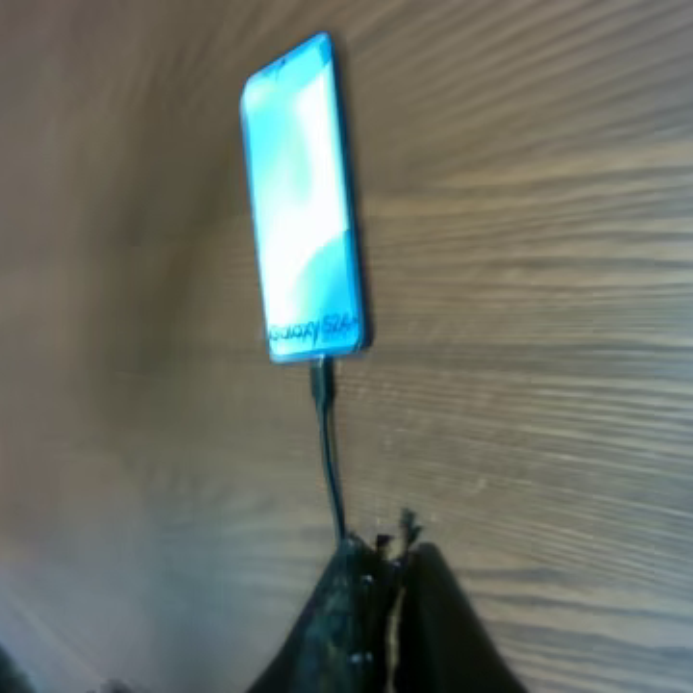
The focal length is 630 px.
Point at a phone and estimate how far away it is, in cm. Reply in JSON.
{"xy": [289, 95], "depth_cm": 32.1}
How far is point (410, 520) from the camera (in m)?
0.30
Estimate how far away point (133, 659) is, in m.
0.50
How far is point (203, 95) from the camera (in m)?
0.39
